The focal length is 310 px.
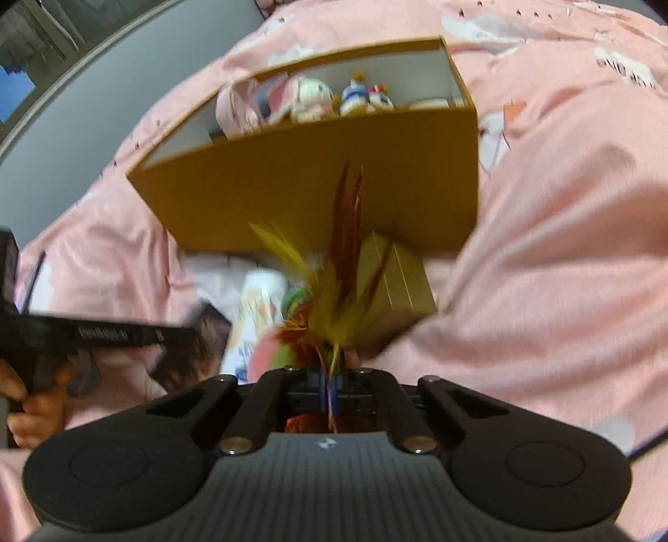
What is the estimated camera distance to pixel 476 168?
0.153 m

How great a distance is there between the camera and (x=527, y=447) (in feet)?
0.160

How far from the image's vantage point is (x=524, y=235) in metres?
0.141

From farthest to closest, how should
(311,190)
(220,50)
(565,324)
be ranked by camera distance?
(220,50) → (311,190) → (565,324)

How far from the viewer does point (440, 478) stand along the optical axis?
0.045 meters

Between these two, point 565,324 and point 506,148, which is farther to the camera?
point 506,148

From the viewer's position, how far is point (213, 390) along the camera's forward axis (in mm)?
74

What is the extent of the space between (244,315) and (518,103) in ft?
1.071

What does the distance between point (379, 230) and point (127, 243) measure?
10.67 inches

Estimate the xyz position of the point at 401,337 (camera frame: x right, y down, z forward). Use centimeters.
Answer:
(4.6, 3.7, 19.5)

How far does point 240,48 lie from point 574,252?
2.164 feet

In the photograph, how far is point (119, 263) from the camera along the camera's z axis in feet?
0.930

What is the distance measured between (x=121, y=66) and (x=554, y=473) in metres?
1.583

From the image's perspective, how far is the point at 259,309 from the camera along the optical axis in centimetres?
23.3

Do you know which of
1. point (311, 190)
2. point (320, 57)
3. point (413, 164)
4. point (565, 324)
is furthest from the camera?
point (320, 57)

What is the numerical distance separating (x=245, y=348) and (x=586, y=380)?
0.212m

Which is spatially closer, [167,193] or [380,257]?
[380,257]

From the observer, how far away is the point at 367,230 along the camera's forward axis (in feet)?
0.707

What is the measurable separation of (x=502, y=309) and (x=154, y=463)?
15.9 centimetres

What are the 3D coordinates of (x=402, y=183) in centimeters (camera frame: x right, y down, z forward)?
(4.4, -5.8, 17.6)

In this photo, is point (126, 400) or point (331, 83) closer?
point (126, 400)

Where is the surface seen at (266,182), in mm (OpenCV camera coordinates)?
(-43, -67, 204)

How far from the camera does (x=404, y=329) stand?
0.194 metres
